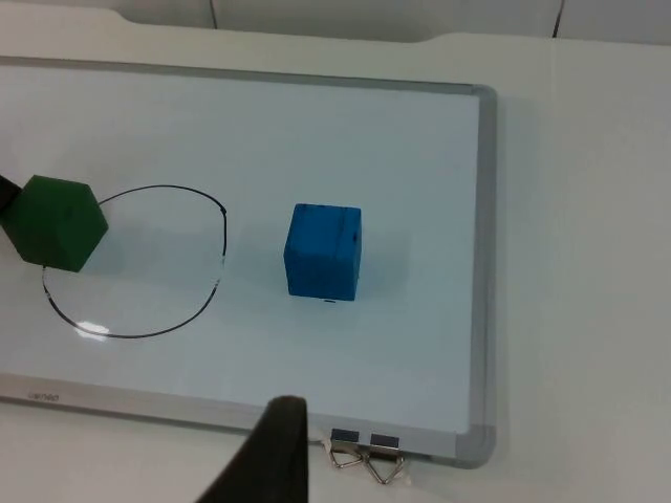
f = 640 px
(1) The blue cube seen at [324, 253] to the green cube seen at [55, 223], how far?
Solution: 19.5cm
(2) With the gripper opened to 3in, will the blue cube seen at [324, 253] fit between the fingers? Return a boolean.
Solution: True
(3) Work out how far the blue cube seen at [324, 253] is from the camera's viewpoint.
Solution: 43.5cm
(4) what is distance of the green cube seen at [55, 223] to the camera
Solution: 45.9cm
